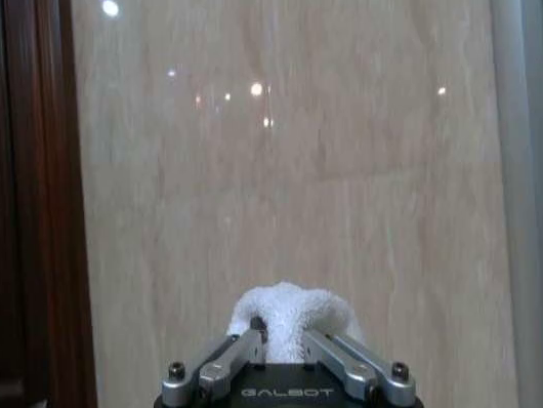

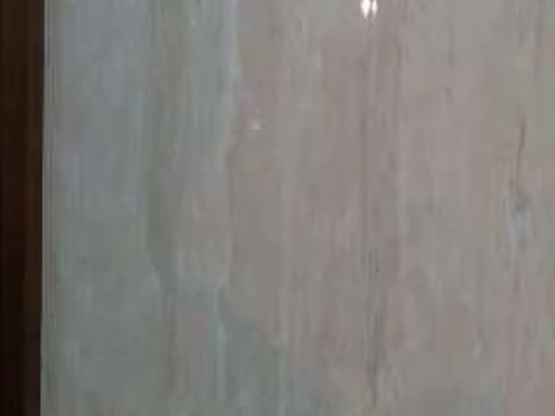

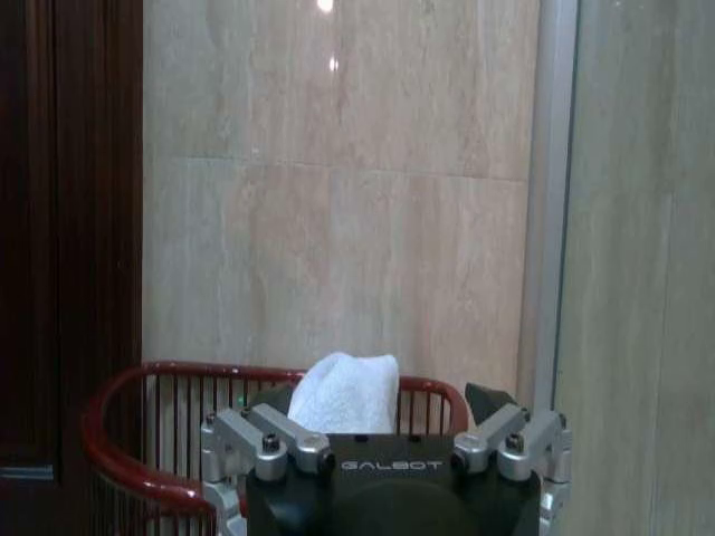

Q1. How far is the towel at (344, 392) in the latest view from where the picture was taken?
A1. Maybe 33.6 cm.

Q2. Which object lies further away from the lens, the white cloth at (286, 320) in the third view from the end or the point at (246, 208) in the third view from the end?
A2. The point at (246, 208) in the third view from the end is more distant.

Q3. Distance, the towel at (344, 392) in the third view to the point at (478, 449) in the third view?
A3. Approximately 21.6 cm.

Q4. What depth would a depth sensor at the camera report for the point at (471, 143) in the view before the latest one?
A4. About 45.7 cm from the camera.

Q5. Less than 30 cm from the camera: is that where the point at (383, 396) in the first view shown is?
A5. Yes.

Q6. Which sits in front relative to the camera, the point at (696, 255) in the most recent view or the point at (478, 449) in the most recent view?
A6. The point at (478, 449) in the most recent view is the nearer one.

